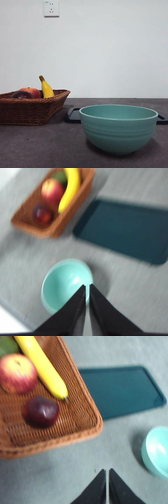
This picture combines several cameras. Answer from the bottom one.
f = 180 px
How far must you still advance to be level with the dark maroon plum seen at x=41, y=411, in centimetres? 19.4 centimeters.
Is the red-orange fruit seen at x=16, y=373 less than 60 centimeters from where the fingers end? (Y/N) Y.
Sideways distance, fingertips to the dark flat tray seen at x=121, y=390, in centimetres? Right 3.6 centimeters.
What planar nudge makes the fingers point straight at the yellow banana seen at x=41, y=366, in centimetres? Left 13.9 centimeters; up 6.6 centimeters.
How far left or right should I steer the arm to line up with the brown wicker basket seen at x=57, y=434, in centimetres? Left 10.3 centimeters.
